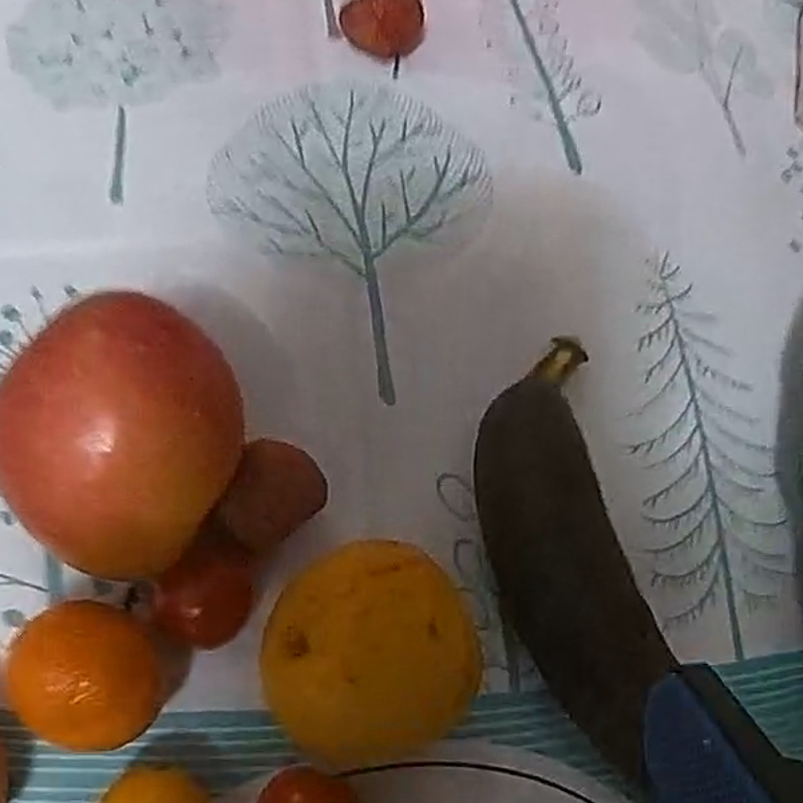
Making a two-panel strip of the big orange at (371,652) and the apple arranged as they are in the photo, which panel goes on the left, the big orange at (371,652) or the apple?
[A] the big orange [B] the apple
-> B
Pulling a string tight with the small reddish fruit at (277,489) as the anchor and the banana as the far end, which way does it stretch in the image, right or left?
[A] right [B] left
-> A
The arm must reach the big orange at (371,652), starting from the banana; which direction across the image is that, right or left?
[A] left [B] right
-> A
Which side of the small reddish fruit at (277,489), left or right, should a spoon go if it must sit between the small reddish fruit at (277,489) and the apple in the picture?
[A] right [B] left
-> B
